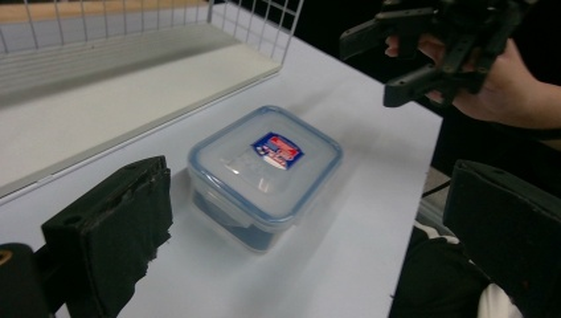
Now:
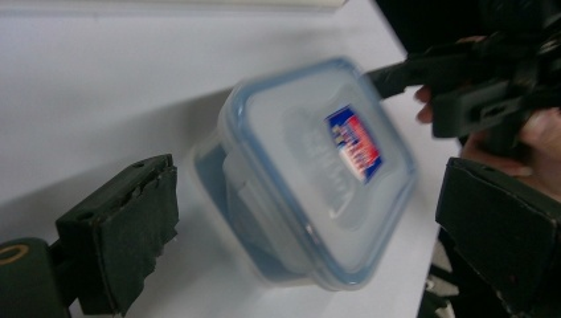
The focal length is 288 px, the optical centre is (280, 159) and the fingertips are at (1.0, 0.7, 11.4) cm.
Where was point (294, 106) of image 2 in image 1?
[229, 146]
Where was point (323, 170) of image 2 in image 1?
[252, 171]
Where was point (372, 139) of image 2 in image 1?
[292, 144]
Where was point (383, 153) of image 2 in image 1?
[302, 150]
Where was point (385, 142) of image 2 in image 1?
[305, 142]
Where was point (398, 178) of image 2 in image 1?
[322, 159]
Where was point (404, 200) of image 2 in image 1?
[336, 167]
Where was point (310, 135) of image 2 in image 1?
[241, 157]
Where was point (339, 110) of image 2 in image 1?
[262, 137]
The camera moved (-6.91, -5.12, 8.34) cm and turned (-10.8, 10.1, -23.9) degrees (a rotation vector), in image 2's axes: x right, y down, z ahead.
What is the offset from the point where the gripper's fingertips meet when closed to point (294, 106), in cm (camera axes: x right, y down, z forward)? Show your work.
Same point in image 1: (229, 146)
Lens distortion: small
With the camera's turn undone = (229, 146) rotated by (10.8, -10.1, 23.9) degrees = (195, 58)
Disparity in x = 195 − 294 = -99 px
Pixels from centre = 195 − 280 = -85 px
Depth = (focal length × move right − pixels from centre × move ahead) ÷ disparity = (288 × (-6.91) − (-85) × 8.34) ÷ (-99) = (-1990.08 − (-708.9)) ÷ (-99) = -1281.18 ÷ (-99) = 12.9 cm
Right of the camera = (x − centre x) × depth ÷ focal length = (294 − 280) × 12.9 ÷ 288 = 0.6 cm
Down from the camera = (y − centre y) × depth ÷ focal length = (106 − 159) × 12.9 ÷ 288 = -2.4 cm
Offset = (right, down, depth) − fingertips = (0.6, -2.4, 12.9) − (1.0, 0.7, 11.4) = (-0.4, -3.1, 1.5) cm
Would the fingertips close on that exact spot? no
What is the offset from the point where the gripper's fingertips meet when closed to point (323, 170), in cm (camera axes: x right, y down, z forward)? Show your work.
Same point in image 1: (252, 171)
Lens distortion: small
With the camera's turn undone = (252, 171) rotated by (10.8, -10.1, 23.9) degrees = (209, 93)
Disparity in x = 209 − 323 = -114 px
Pixels from centre = 209 − 280 = -71 px
Depth = (focal length × move right − pixels from centre × move ahead) ÷ disparity = (288 × (-6.91) − (-71) × 8.34) ÷ (-114) = (-1990.08 − (-592.14)) ÷ (-114) = -1397.94 ÷ (-114) = 12.3 cm
Right of the camera = (x − centre x) × depth ÷ focal length = (323 − 280) × 12.3 ÷ 288 = 1.8 cm
Down from the camera = (y − centre y) × depth ÷ focal length = (170 − 159) × 12.3 ÷ 288 = 0.5 cm
Offset = (right, down, depth) − fingertips = (1.8, 0.5, 12.3) − (1.0, 0.7, 11.4) = (0.8, -0.2, 0.9) cm
Would the fingertips close on that exact spot? maybe
